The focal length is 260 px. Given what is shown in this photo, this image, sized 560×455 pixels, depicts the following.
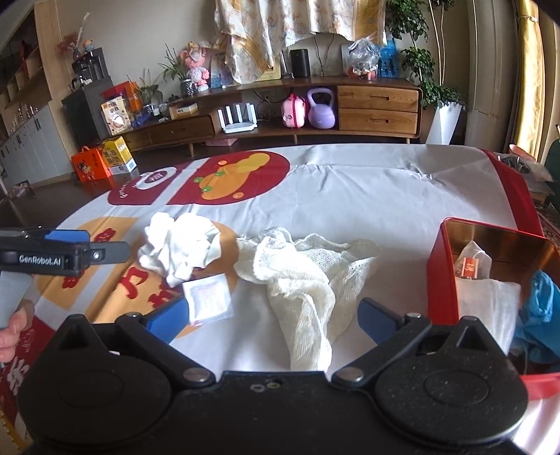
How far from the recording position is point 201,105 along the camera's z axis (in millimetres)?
1705

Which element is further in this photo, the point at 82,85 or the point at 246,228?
the point at 82,85

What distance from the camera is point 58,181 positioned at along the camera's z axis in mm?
2391

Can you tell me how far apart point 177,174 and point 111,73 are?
2.317 metres

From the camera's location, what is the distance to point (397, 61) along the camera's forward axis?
1.334 meters

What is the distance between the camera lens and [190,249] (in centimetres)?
31.0

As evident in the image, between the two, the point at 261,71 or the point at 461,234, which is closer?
the point at 461,234

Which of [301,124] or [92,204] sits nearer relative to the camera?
[92,204]

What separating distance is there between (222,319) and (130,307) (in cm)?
13.4

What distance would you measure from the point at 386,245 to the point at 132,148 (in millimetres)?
2298

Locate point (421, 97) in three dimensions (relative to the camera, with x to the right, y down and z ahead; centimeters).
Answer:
(88.1, -85.2, 122.1)

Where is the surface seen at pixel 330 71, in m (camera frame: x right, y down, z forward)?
(0.401, -1.192, 1.564)

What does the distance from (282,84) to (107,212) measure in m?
1.407

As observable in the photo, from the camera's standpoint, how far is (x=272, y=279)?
0.813 ft

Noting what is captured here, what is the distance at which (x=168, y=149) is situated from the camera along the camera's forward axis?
80.74 inches

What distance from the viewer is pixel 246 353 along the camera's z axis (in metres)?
0.235

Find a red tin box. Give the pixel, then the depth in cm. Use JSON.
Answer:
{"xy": [437, 266], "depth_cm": 23.5}

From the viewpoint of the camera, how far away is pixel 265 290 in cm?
28.5
